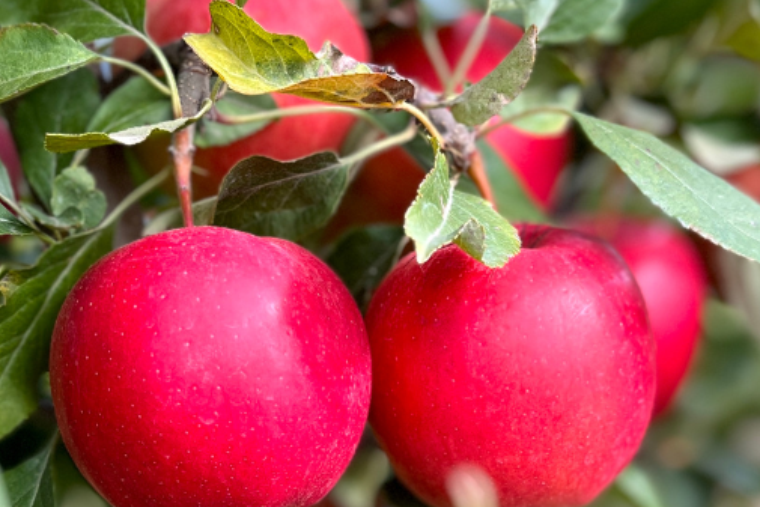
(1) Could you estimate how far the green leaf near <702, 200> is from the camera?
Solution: 35 centimeters.
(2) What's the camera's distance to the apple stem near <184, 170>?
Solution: 36 centimeters.
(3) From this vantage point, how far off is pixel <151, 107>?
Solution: 38 centimeters.
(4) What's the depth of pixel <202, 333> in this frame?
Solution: 34 centimeters.
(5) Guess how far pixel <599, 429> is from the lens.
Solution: 37 centimeters.
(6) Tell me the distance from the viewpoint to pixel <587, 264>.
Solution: 37 centimeters.
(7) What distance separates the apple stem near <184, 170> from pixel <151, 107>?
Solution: 3 centimeters.
